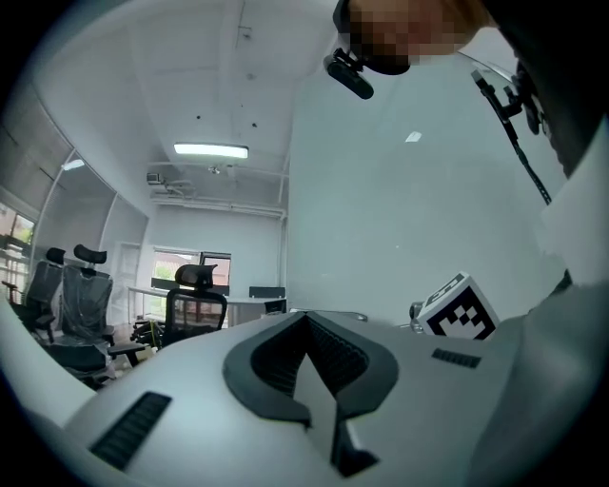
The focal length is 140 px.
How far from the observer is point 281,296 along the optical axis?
3.181 metres

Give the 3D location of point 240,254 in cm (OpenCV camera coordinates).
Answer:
(-159.0, 28.4, 329.8)

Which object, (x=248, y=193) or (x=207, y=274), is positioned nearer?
(x=207, y=274)

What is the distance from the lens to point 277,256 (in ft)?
11.705

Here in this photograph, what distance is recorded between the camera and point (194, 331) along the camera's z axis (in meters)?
0.670

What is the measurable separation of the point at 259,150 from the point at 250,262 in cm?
254.4

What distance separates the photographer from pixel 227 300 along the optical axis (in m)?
2.710

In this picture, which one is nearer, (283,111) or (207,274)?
(207,274)

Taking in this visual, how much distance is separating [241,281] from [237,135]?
310.5 centimetres

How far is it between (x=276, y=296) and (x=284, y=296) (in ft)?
0.579

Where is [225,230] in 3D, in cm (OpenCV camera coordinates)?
(-199.9, -30.3, 332.3)

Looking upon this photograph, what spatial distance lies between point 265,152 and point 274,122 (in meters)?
0.740

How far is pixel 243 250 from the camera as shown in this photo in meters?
3.345

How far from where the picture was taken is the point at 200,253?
307.0 cm

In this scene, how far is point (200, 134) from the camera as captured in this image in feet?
6.757

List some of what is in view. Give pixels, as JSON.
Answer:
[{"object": "door pane", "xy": [400, 209]}]

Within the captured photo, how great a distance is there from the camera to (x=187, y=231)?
3.005 meters
